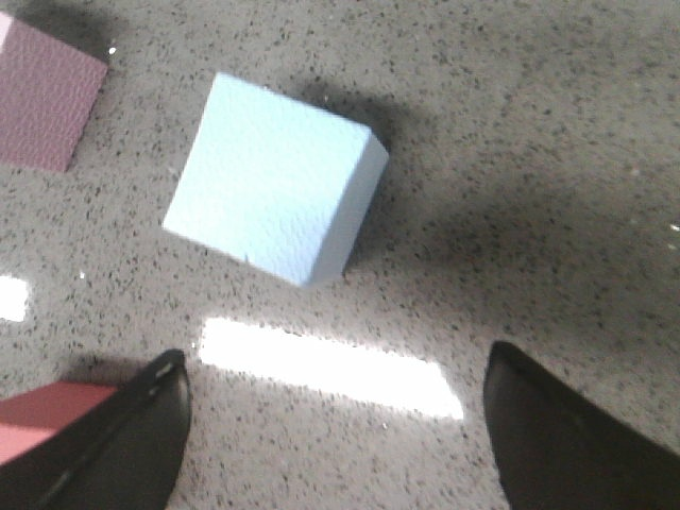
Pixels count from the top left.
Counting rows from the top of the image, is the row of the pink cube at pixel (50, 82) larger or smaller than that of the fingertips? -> Smaller.
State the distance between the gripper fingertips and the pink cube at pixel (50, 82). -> Approximately 19.9 centimeters.
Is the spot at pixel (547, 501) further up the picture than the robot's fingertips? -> No.
